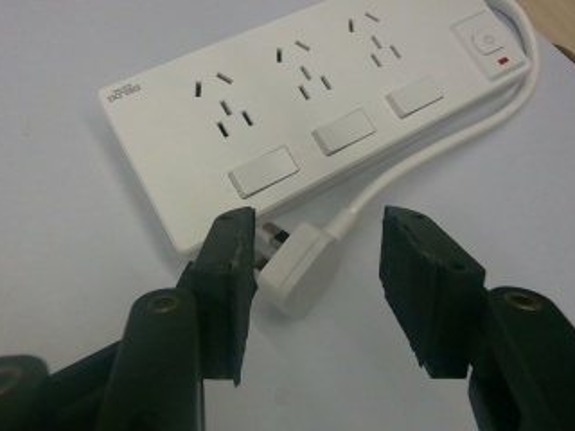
how far is the white plug located at (295, 268) from pixel (299, 313) in real life
=> 3 centimeters.
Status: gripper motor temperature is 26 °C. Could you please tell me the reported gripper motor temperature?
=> The gripper motor temperature is reported as 26 °C.
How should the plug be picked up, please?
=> Please grip it gently by its solid white body rather than pulling on the cord or pressing on the metal pins.
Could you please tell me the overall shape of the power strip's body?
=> A long, flat rectangle.
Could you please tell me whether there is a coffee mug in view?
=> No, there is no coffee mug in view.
